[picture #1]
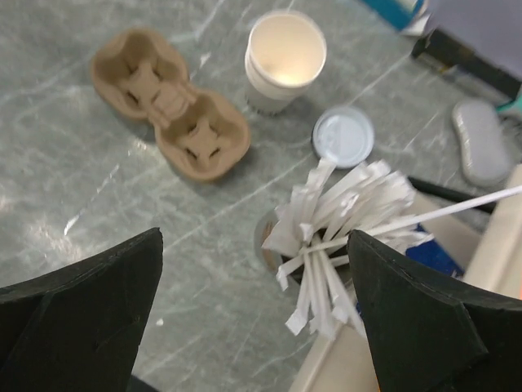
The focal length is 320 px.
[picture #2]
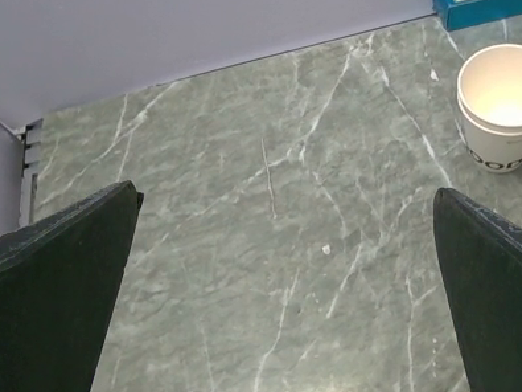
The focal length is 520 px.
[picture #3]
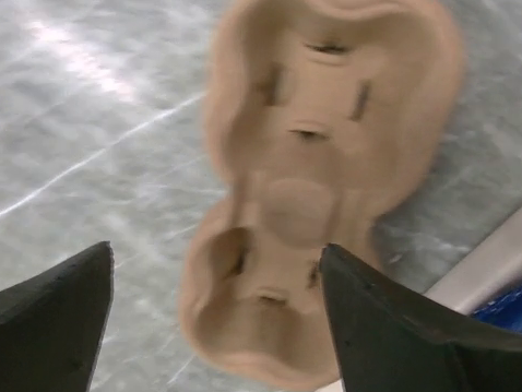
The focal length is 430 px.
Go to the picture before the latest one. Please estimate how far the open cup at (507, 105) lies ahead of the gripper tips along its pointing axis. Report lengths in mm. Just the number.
235
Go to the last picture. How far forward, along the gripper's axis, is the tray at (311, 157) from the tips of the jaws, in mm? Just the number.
79
